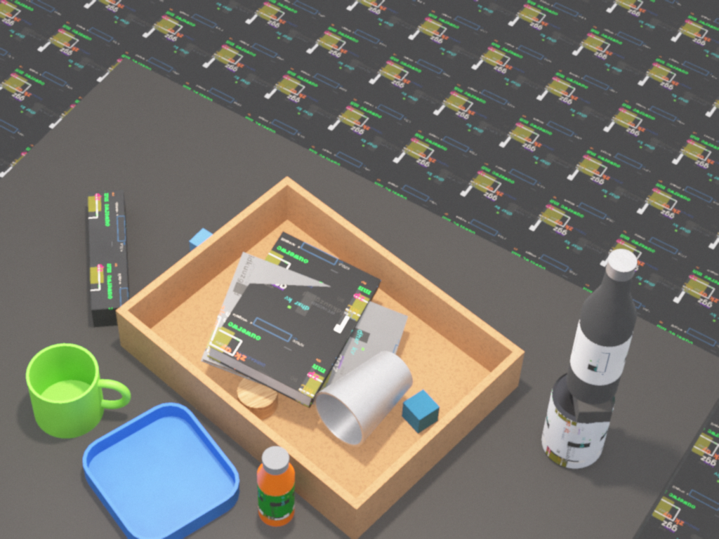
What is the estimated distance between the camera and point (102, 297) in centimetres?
214.9

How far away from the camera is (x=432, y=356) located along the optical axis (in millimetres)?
2154

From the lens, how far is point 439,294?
2.123m

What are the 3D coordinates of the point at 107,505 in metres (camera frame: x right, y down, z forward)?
(-0.293, 0.275, 1.996)

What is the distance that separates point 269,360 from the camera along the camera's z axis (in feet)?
6.735

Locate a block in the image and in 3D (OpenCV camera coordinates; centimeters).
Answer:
[420,411], at (7.4, 17.1, 206.6)

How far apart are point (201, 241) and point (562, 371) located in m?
0.494

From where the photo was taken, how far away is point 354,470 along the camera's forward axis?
2050mm

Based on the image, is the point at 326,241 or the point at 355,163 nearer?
the point at 326,241

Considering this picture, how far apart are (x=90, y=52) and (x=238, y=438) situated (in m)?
1.850

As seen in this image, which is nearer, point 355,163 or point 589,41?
point 355,163

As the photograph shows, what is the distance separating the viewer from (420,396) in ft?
6.820

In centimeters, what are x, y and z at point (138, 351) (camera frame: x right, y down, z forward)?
(-27.3, 10.2, 212.2)

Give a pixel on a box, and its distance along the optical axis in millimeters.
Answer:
(107, 255), 2190 millimeters

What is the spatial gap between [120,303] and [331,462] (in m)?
0.337

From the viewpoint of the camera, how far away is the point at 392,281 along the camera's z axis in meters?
2.179

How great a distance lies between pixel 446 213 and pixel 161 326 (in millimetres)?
1395

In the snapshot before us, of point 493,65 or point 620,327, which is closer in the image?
point 620,327

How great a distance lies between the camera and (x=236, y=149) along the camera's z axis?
2.357 metres
